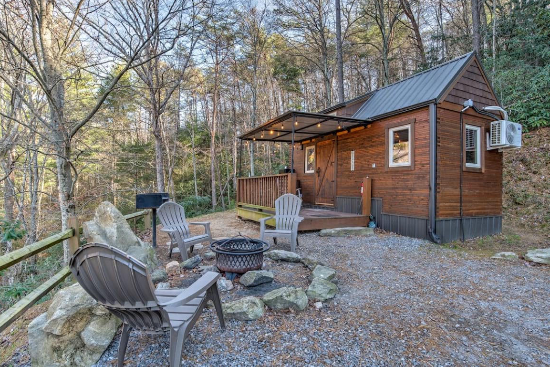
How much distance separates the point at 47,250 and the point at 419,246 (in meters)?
8.95

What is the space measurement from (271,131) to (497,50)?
402 inches

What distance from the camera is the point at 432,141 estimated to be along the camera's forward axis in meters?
5.40

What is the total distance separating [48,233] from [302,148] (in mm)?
7702

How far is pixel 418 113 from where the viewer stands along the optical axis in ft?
18.8

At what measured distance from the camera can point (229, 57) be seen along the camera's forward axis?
12.3 metres

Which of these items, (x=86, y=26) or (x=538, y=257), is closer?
(x=538, y=257)

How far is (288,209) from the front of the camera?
5.00m

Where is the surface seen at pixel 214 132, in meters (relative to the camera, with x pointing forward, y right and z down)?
(13.18, -2.97, -2.50)

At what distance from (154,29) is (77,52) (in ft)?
7.14

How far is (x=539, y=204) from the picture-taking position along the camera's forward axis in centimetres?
728

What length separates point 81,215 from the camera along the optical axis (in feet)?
20.1

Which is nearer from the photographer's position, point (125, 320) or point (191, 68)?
point (125, 320)

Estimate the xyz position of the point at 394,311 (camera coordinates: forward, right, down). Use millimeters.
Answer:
(2520, 1117, 1198)

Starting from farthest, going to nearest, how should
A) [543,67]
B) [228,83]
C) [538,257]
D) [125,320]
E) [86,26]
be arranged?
[228,83], [543,67], [86,26], [538,257], [125,320]

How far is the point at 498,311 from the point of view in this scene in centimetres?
258

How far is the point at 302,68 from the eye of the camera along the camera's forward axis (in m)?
14.9

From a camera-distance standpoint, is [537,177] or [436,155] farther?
[537,177]

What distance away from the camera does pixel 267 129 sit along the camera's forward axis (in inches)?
290

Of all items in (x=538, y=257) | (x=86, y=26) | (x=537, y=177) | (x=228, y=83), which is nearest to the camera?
(x=538, y=257)

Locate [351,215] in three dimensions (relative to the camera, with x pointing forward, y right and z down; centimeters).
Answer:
(656, 186, 78)

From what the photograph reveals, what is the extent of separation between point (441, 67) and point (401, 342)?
662 cm

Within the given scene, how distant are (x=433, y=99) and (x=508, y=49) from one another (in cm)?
852
